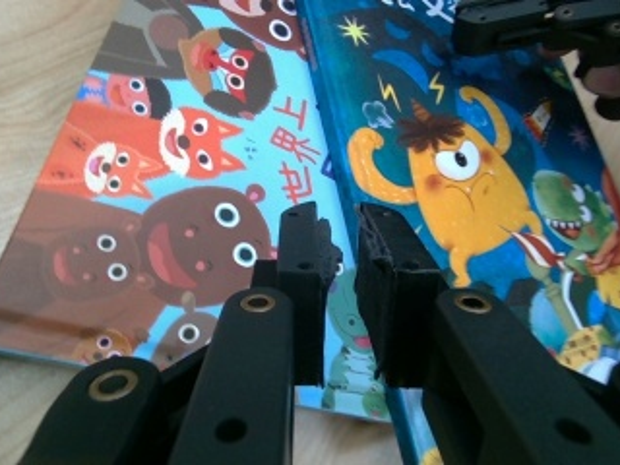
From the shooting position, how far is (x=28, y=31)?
0.159 m

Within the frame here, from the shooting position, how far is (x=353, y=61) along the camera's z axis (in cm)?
20.0

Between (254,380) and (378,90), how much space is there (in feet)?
0.573

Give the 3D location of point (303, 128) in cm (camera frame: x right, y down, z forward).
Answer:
(-0.3, -4.5, 18.2)

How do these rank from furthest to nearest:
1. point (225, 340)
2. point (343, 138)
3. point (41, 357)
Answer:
point (343, 138) → point (41, 357) → point (225, 340)

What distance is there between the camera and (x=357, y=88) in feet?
0.639

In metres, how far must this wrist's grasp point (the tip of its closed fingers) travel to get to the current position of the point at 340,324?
0.058

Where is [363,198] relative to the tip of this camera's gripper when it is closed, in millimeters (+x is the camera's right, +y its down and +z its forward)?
(16, -16, 64)

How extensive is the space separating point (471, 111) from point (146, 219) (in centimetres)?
18.2

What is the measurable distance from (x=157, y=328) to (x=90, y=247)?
33 millimetres

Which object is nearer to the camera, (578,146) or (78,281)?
(78,281)

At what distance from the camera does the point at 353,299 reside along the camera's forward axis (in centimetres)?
16.6

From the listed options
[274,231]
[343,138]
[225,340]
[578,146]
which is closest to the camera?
[225,340]

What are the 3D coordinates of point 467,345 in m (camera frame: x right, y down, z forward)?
(0.024, 0.017, 0.063)

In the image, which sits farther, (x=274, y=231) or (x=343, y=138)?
(x=343, y=138)

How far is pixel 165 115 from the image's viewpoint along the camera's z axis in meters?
0.153

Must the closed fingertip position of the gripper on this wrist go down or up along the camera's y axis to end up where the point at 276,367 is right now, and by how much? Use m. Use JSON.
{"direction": "down", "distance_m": 0.017}

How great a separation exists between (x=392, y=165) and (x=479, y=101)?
8.9 centimetres

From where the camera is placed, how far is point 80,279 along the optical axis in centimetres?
12.3

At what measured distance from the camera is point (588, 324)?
21.9 centimetres

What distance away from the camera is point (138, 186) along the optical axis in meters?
0.140

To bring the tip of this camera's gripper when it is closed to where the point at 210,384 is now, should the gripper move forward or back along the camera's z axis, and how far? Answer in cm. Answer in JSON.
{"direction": "back", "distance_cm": 5.6}

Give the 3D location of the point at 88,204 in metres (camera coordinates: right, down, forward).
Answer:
(-0.070, -0.009, 0.130)

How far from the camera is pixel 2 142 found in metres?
0.143

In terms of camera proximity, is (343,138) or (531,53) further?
(531,53)

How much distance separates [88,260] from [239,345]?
0.279ft

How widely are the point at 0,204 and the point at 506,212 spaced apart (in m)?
0.219
